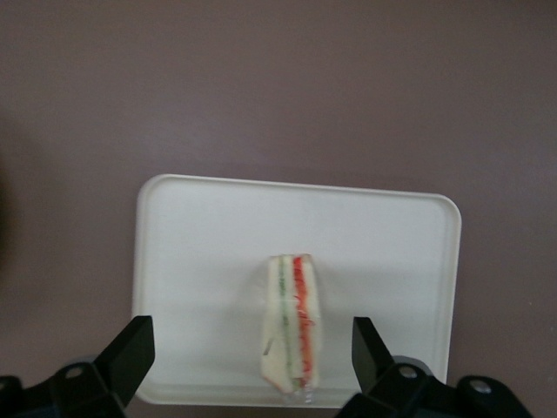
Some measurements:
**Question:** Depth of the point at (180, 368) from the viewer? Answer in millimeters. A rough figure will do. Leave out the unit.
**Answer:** 398

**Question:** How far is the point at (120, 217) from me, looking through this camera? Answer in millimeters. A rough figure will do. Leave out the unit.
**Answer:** 388

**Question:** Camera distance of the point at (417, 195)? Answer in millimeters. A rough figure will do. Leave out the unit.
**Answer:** 409

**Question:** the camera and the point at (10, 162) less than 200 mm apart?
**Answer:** No.

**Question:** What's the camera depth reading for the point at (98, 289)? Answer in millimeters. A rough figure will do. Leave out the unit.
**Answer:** 390

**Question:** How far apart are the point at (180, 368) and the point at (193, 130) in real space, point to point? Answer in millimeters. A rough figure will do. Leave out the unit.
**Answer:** 281

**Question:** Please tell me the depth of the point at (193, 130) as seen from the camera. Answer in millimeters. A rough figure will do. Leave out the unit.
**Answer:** 391

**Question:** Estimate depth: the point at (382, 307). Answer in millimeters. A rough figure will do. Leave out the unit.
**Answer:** 413

